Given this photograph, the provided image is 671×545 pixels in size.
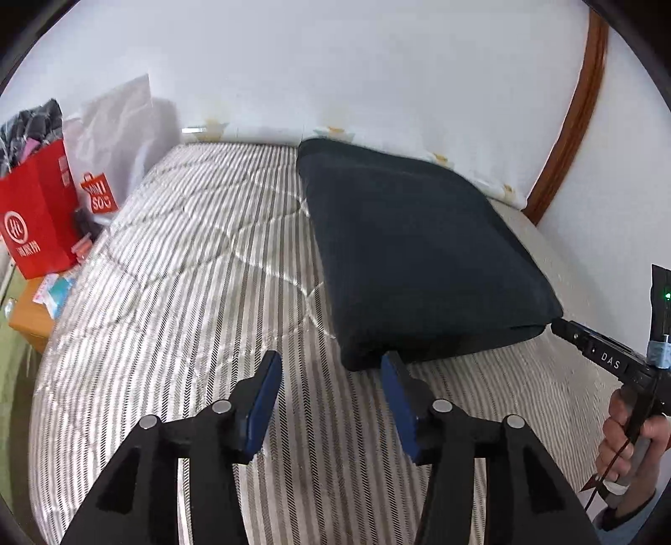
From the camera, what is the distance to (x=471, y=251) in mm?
201

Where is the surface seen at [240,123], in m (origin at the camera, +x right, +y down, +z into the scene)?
(-0.167, -0.311, 0.388)

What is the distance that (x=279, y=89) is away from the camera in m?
0.377

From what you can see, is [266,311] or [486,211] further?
[486,211]

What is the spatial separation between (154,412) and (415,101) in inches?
24.88

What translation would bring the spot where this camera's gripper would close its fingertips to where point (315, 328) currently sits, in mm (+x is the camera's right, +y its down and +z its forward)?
(-11, -5, 67)

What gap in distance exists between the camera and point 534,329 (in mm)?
212

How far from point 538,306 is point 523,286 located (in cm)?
2.9

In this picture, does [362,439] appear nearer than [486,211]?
Yes

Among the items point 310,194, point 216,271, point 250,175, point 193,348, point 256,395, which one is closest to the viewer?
point 256,395

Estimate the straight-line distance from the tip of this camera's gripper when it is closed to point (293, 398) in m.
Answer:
0.050

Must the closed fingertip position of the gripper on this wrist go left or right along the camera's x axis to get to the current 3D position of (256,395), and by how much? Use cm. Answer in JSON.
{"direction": "left", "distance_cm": 2.5}

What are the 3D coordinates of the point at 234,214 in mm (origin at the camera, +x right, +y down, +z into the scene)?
(-108, -86, 270)

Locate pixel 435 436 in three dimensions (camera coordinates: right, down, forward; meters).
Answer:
(0.032, 0.045, 0.064)

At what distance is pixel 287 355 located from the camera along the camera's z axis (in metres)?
0.177

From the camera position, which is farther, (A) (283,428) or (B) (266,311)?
(B) (266,311)

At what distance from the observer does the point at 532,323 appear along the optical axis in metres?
0.191

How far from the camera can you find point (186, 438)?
0.061 m

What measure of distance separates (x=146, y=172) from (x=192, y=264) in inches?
13.31

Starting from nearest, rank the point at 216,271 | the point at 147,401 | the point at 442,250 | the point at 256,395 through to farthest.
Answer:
the point at 256,395, the point at 147,401, the point at 442,250, the point at 216,271

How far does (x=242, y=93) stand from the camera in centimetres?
36.9

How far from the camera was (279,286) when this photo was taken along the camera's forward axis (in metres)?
0.217

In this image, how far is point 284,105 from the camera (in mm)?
404

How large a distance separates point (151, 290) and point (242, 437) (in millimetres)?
180

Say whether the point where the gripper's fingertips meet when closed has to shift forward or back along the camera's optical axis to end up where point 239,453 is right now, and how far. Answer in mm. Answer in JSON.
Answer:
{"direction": "back", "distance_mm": 72}

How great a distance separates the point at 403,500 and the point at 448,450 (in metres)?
0.115

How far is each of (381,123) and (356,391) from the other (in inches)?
20.32
